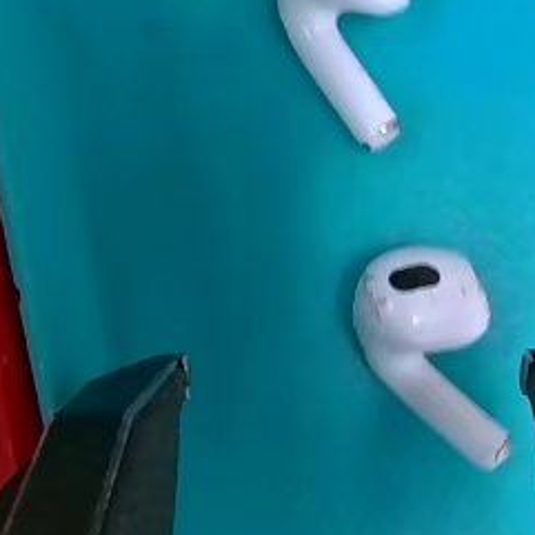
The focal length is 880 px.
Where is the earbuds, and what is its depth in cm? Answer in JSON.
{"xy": [425, 322], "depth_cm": 12.2}
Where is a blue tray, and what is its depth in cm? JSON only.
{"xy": [185, 56], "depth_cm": 13.5}
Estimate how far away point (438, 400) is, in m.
0.127
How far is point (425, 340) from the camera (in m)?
0.124
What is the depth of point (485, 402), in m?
0.135
